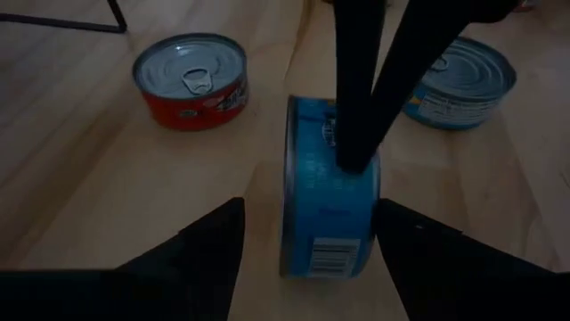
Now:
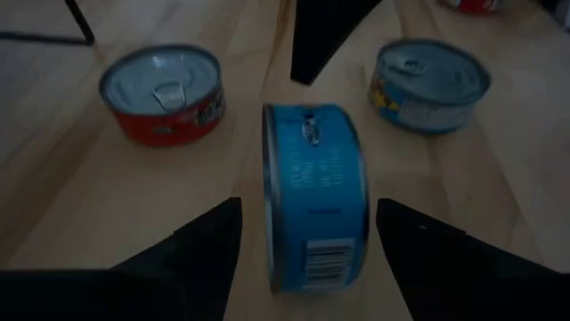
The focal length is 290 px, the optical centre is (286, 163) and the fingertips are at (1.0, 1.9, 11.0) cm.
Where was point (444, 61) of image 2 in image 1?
[469, 56]
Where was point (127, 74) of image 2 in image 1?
[158, 60]
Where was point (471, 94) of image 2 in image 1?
[495, 90]
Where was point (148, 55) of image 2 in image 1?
[178, 43]
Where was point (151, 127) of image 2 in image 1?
[179, 111]
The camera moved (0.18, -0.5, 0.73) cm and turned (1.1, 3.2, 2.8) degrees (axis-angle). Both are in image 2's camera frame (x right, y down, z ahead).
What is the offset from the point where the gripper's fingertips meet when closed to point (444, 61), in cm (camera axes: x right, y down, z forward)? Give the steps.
In image 1: (469, 56)
Lens distortion: small
Without the rotation = (469, 56) rotated by (-1.1, -3.2, -2.8) degrees = (441, 58)
Disparity in x = 441 - 444 = -3 px, too small to triangulate
Depth ≈ 23.1 cm
Right of the camera = (x - centre x) × depth / focal length = (444 - 286) × 23.1 / 290 = 12.6 cm
Down from the camera = (y - centre y) × depth / focal length = (61 - 163) × 23.1 / 290 = -8.1 cm
Offset = (right, down, depth) - fingertips = (12.6, -8.1, 23.1) - (1.0, 1.9, 11.0) = (11.6, -10.0, 12.1) cm
Would closing now pinch that exact spot? no
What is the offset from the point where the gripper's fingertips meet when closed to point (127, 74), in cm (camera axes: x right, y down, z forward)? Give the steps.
In image 1: (158, 60)
Lens distortion: small
Without the rotation = (158, 60) rotated by (-1.1, -3.2, -2.8) degrees = (134, 70)
Disparity in x = 134 - 127 = 7 px, too small to triangulate
Depth ≈ 21.0 cm
Right of the camera ≈ -11.7 cm
Down from the camera ≈ -6.5 cm
Offset = (right, down, depth) - fingertips = (-11.7, -6.5, 21.0) - (1.0, 1.9, 11.0) = (-12.7, -8.4, 10.0) cm
Would closing now pinch that exact spot? no
